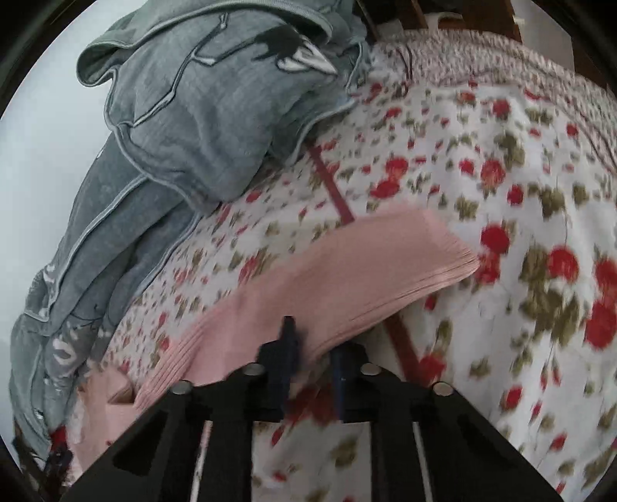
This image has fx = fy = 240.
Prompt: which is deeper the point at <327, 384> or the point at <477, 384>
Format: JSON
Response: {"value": "point at <327, 384>"}

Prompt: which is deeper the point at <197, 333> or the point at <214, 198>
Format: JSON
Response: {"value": "point at <214, 198>"}

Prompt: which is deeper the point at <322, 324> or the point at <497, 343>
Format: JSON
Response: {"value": "point at <322, 324>"}

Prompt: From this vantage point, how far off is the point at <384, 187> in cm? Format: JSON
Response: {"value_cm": 15.2}

